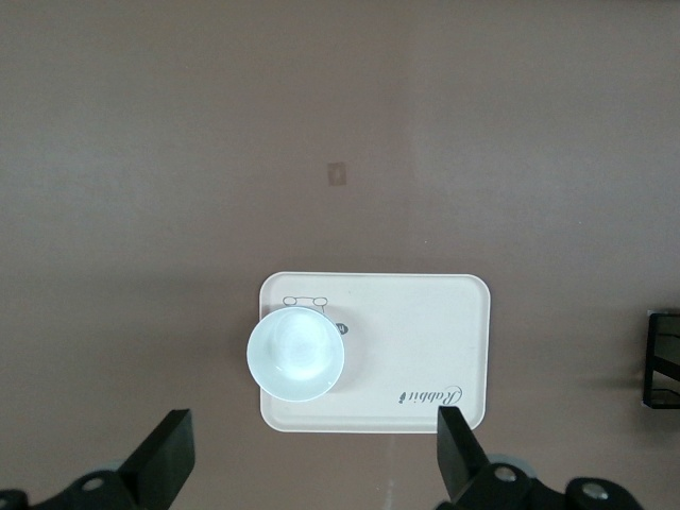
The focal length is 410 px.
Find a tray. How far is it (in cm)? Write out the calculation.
Location: (414, 329)
Endpoints: (373, 431), (374, 273)
Span in the image = √((374 − 373)² + (431 − 273)²) = 158 px
Physical span ≈ 22.0 cm
Depth = focal length × physical span / span in the image = 410 × 22.0 / 158 = 57.1 cm
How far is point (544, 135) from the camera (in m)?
0.54
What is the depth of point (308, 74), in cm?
52.9
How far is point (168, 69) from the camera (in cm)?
52.8
